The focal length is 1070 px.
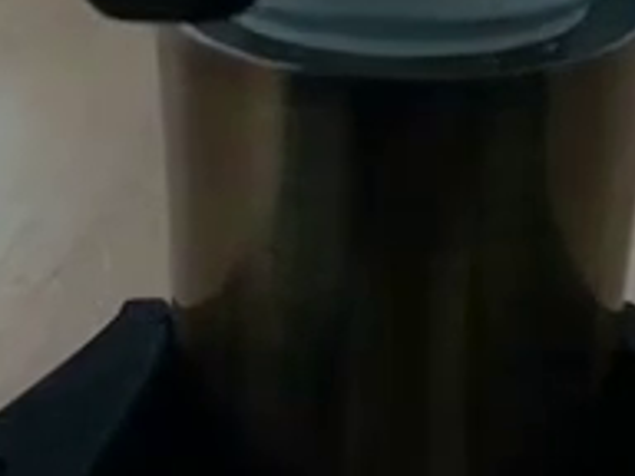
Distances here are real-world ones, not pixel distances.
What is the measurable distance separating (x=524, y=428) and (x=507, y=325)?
0.011 m

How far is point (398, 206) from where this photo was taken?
0.077 m

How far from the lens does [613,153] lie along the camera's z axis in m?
0.081

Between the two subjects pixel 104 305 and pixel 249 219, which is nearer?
pixel 249 219

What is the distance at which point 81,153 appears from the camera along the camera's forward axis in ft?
0.773

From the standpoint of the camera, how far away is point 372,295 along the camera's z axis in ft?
0.265

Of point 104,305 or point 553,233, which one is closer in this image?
point 553,233

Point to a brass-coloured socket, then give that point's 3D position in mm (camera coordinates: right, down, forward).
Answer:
[398, 318], at (6, 6, 82)

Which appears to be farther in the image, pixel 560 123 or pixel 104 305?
pixel 104 305

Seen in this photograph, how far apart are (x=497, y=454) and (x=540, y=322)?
12 mm

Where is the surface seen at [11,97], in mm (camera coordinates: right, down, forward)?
(-76, -35, 263)

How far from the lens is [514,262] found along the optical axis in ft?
0.265

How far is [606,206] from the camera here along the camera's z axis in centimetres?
8.4

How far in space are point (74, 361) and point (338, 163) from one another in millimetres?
29

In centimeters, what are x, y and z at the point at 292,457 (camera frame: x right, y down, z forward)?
(-0.2, 1.8, 9.1)

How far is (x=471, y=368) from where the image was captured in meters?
0.084

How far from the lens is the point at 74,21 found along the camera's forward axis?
313 millimetres
